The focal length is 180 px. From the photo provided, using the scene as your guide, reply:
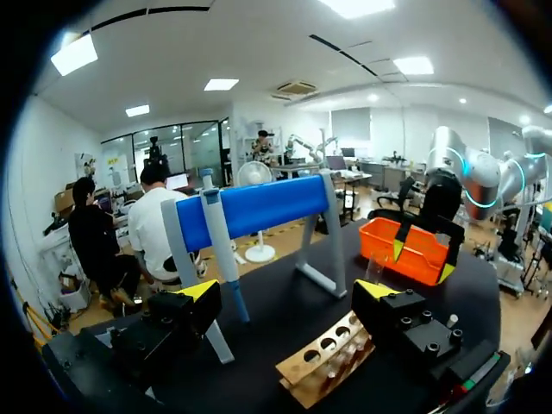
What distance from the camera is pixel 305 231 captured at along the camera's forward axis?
1.429ft

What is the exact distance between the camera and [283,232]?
97.00 inches

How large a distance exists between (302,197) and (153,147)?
9.784 ft

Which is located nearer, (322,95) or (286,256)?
(286,256)

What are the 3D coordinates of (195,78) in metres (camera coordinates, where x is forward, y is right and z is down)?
(2.259, -1.586, -2.440)

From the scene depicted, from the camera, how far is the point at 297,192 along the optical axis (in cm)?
31.0

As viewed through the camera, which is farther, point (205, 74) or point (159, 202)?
point (205, 74)

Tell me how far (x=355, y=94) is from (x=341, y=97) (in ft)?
1.606

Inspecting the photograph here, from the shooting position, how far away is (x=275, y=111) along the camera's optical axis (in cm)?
473.8

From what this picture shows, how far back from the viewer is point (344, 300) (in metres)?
0.373

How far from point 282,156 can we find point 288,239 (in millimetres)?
3285

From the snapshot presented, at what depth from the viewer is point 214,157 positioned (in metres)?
5.407

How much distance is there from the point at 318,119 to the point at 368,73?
344.0 centimetres

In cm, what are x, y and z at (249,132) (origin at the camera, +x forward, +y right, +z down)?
(447.4, -94.3, -223.0)

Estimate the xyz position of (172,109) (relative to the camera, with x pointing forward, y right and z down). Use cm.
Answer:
(354.0, -297.9, -282.0)

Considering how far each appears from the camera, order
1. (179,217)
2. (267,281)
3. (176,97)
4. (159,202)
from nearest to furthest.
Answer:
1. (179,217)
2. (267,281)
3. (159,202)
4. (176,97)

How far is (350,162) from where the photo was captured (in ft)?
16.672

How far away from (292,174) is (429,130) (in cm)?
394.8

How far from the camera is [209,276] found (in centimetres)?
164.0

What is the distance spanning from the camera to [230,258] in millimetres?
218

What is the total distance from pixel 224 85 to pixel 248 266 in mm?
3436

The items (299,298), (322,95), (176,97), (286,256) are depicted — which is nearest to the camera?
(299,298)

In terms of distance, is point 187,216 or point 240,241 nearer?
point 187,216
